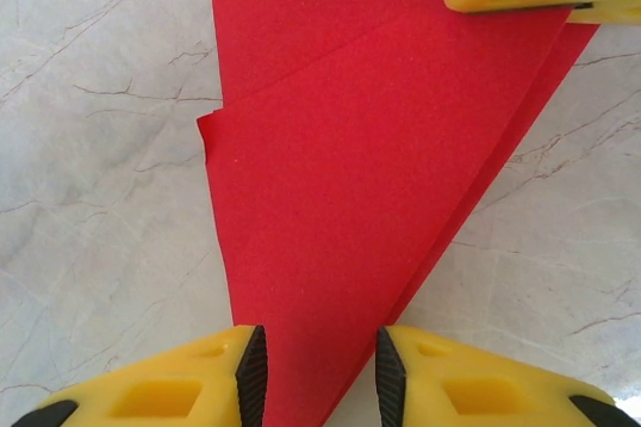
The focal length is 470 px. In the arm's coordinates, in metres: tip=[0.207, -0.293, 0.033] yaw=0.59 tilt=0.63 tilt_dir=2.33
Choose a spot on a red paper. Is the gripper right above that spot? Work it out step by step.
Red paper: at (347, 184)
Going straight down, the gripper lands at: (327, 337)
Error right in the image ≈ 0.005 m
Error up in the image ≈ 0.035 m
Image right, in the arm's axes = (cos(yaw), sin(yaw)) = (cos(0.59), sin(0.59)) = (0.831, 0.556)
Image up, in the arm's axes = (-sin(yaw), cos(yaw)) = (-0.556, 0.831)
Move = error right · image right + error up · image up = 0.005 · (0.831, 0.556) + 0.035 · (-0.556, 0.831) = (-0.015, 0.032) m
New position = tip + move = (0.207, -0.293) + (-0.015, 0.032) = (0.192, -0.261) m
Distance to move = √((-0.015)² + 0.032²) = 0.035 m
Lined up (within 0.02 m)? 0.035 ≥ 0.02, so no
